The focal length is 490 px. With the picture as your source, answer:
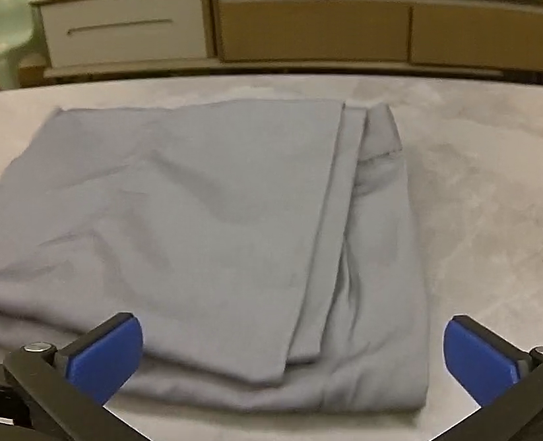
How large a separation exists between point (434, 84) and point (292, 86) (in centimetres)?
17.2

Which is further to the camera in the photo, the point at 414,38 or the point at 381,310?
the point at 414,38

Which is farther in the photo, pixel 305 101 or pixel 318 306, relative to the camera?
pixel 305 101

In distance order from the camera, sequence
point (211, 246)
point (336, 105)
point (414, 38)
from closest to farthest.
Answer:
point (211, 246) < point (336, 105) < point (414, 38)

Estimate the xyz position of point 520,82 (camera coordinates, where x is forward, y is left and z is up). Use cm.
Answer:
(135.1, -76.9, 42.8)

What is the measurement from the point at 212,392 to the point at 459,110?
399 millimetres

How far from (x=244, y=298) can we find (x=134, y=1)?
1.400 metres

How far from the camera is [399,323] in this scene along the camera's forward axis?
0.913 feet

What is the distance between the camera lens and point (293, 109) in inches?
16.40

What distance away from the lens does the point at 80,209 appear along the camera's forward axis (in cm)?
33.2

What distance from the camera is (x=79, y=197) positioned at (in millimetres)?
343

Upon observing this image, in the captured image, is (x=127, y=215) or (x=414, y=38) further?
(x=414, y=38)

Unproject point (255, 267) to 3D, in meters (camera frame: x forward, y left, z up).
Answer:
(0.302, 0.010, -0.029)

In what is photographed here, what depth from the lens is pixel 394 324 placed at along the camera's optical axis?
0.910ft

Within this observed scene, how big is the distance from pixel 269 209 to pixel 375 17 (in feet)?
3.825

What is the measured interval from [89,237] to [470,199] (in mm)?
286

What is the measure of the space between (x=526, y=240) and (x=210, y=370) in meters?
0.241

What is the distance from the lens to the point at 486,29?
1262 mm

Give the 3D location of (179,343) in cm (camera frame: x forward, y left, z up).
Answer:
(25.8, 5.0, -6.6)

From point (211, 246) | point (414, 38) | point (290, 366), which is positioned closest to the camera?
point (290, 366)

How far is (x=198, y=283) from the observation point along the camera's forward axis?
29.1cm

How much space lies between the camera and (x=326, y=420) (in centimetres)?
24.3

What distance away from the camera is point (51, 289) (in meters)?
0.276
